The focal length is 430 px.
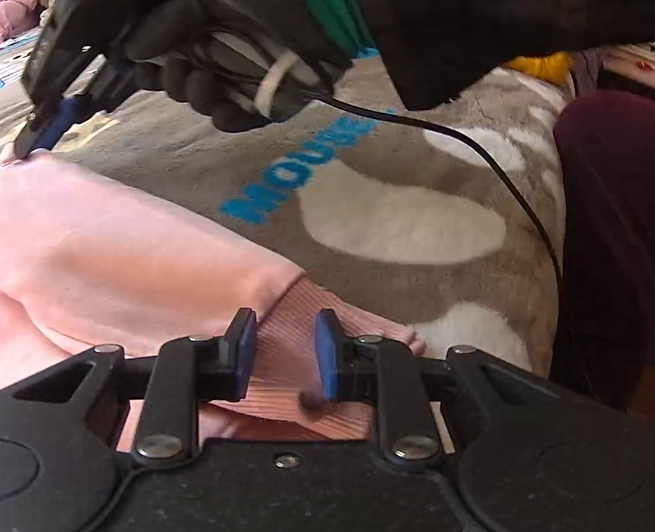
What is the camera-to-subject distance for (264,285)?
0.489 ft

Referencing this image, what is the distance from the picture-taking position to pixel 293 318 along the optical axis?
14.7cm

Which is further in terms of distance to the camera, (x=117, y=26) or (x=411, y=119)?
(x=411, y=119)

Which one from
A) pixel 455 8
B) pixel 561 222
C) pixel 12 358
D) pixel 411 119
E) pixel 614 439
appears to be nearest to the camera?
pixel 614 439

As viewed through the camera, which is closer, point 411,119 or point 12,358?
point 12,358

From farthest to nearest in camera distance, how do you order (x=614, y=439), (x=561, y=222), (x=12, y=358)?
(x=561, y=222) > (x=12, y=358) > (x=614, y=439)

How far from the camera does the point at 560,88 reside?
17.41 inches

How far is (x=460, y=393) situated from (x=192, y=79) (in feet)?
0.644

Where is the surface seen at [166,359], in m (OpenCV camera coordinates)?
(-0.035, 0.021, 0.089)

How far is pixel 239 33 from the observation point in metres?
0.191

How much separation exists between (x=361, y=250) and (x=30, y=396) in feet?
0.545

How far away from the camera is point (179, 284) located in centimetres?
15.4

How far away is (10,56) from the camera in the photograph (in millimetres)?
672

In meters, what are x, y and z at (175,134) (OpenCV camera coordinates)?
(-0.117, -0.101, 0.308)

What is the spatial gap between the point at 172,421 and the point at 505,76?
19.66 inches

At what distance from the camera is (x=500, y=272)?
8.13 inches

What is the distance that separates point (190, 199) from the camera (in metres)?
0.240

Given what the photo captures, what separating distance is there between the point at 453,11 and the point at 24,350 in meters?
0.257

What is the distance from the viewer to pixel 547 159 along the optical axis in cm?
29.6

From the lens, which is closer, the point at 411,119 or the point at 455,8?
the point at 455,8

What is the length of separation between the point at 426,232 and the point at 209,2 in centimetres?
16.3

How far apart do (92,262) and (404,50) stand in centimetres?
18.3

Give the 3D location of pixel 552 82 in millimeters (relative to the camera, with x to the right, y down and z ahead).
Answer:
(285, -217, 447)
